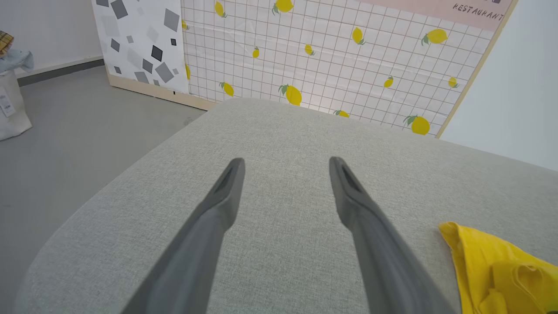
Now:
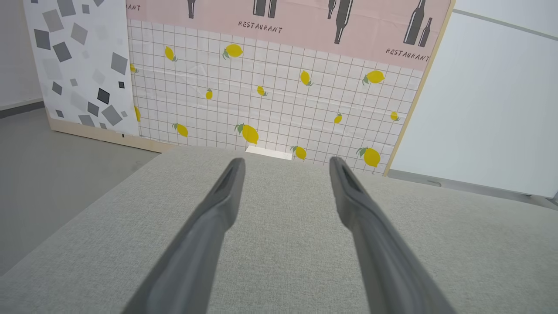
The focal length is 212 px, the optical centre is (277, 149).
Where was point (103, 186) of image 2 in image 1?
[159, 137]
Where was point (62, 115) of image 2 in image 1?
[119, 71]
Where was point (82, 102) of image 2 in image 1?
[137, 59]
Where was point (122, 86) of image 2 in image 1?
[174, 43]
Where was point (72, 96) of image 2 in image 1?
[128, 53]
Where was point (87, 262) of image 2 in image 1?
[179, 177]
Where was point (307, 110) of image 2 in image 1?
[356, 71]
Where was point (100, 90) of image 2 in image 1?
[154, 47]
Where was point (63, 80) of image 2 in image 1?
[120, 36]
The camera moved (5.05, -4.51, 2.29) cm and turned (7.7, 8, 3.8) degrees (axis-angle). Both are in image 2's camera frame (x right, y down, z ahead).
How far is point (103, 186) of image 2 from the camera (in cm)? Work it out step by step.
Same point in image 1: (159, 137)
Lens distortion: too large to triangulate
Depth ~ 83.0 cm
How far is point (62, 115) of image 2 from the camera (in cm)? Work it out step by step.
Same point in image 1: (119, 71)
Lens distortion: too large to triangulate
Depth ~ 105.6 cm
